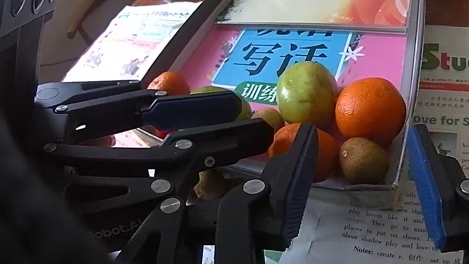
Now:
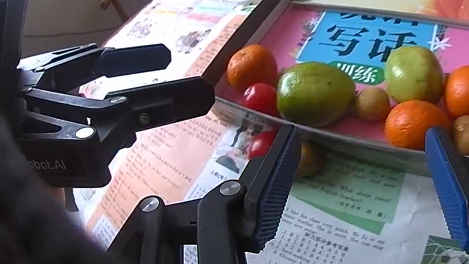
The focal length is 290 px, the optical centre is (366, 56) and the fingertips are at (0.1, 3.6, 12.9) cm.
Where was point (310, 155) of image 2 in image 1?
[210, 182]
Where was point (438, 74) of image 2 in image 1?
[327, 92]
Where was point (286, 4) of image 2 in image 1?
[210, 25]
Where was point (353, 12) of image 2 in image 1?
[269, 27]
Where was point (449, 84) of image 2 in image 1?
[338, 102]
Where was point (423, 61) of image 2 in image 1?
[309, 79]
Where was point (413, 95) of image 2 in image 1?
[298, 117]
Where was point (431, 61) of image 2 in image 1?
[319, 78]
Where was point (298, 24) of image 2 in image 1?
[219, 44]
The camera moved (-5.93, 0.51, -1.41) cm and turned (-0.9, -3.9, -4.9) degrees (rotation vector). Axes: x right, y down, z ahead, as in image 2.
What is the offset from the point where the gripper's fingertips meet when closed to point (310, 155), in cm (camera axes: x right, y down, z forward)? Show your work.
Same point in image 1: (210, 182)
Lens distortion: too large to triangulate
Estimated depth ≈ 17.3 cm
Right of the camera ≈ -3.5 cm
Down from the camera ≈ 6.2 cm
Offset = (right, down, depth) - fingertips = (-3.5, 6.2, 17.3) - (0.1, 3.6, 12.9) = (-3.6, 2.6, 4.4) cm
Between the fingers? no
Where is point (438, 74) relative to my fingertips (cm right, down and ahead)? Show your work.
Same point in image 1: (327, 92)
Lens distortion: small
Corrected for the turn = (327, 92) rotated by (0.9, 3.9, 4.9) degrees = (344, 85)
Disparity in x = 344 - 438 = -94 px
Pixels from centre = 344 - 366 = -22 px
Depth = (focal length × move right - pixels from centre × move ahead) / disparity = (290 × (-5.93) - (-22) × (-1.41)) / (-94) = (-1719.7 - 31.02) / (-94) = -1750.72 / (-94) = 18.6 cm
Right of the camera = (x - centre x) × depth / focal length = (438 - 366) × 18.6 / 290 = 4.6 cm
Down from the camera = (y - centre y) × depth / focal length = (74 - 56) × 18.6 / 290 = 1.2 cm
Offset = (right, down, depth) - fingertips = (4.6, 1.2, 18.6) - (0.1, 3.6, 12.9) = (4.5, -2.4, 5.7) cm
Between the fingers? no
